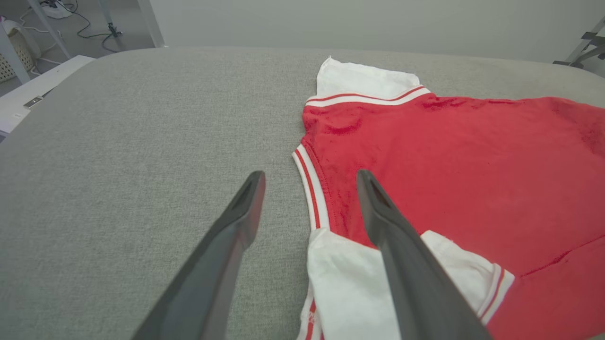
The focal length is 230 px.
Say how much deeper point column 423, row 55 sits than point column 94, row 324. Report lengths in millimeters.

254 mm.

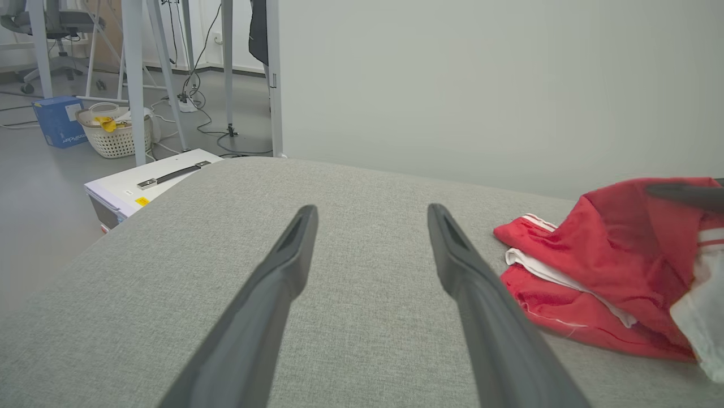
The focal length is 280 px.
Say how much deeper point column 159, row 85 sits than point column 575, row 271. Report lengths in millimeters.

1581 mm.

